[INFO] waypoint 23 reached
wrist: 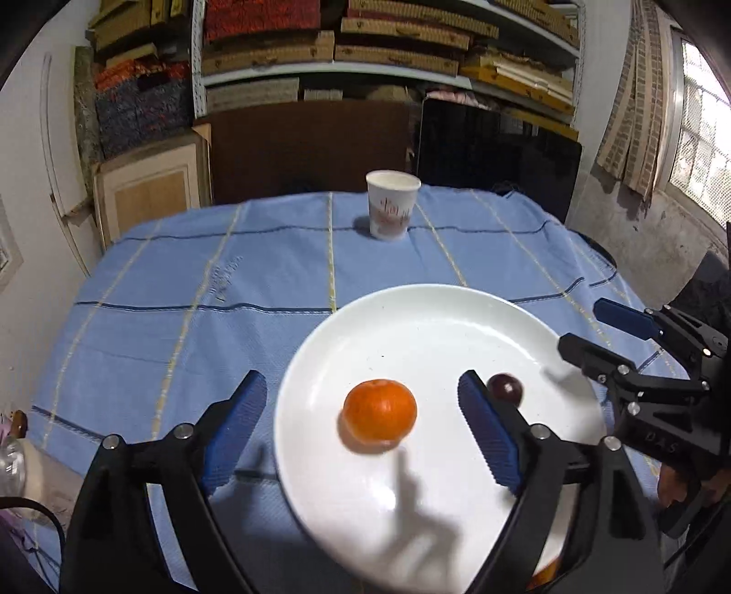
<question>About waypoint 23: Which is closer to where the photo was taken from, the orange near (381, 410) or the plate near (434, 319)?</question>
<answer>orange</answer>
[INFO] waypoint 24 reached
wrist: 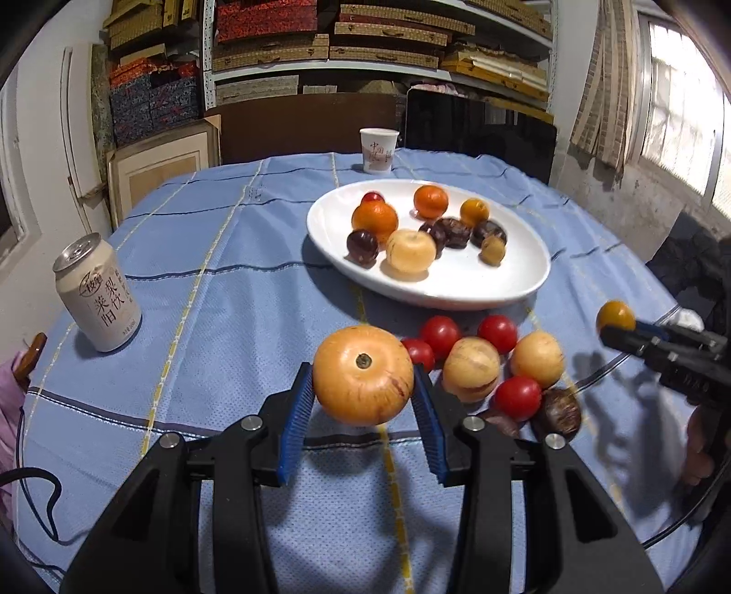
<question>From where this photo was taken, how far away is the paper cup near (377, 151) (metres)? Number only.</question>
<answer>0.458</answer>
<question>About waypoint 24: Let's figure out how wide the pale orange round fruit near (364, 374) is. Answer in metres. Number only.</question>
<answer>0.039</answer>
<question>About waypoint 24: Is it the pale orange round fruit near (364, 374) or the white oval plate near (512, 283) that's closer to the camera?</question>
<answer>pale orange round fruit</answer>
